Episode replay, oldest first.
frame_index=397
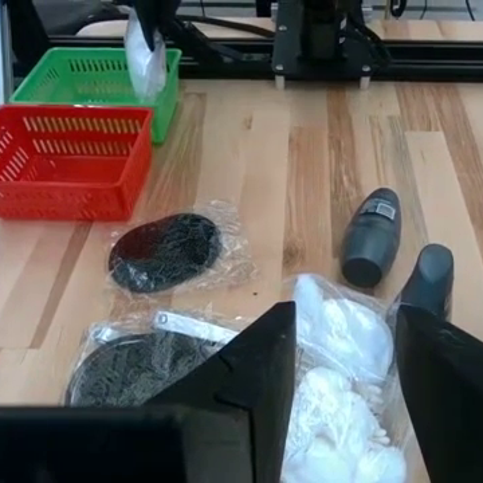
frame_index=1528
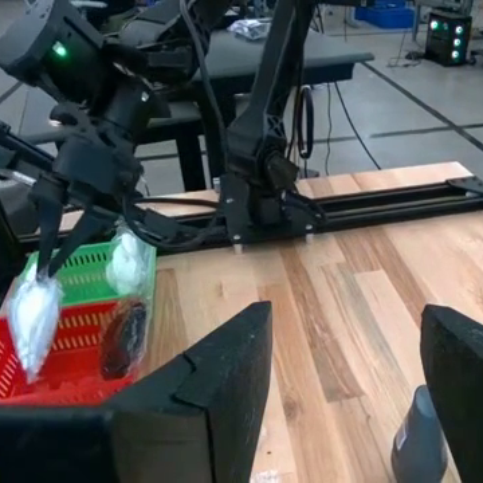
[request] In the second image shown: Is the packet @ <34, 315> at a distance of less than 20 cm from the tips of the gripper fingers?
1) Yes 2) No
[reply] 2)
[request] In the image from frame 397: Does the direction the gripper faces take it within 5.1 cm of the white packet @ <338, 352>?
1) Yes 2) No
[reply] 2)
